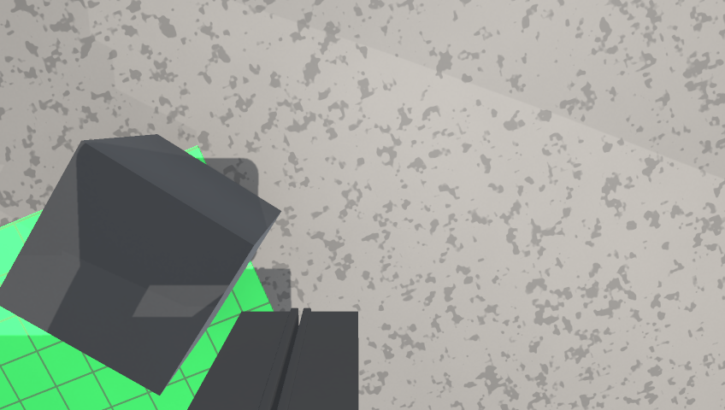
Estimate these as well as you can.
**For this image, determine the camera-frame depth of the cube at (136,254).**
12.1 cm.

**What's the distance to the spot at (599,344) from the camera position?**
17.5 cm.

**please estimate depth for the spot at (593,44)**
15.9 cm.

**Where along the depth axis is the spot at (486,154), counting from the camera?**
16.4 cm.

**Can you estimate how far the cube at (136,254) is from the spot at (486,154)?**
10.5 cm.

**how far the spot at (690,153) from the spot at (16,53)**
21.2 cm.

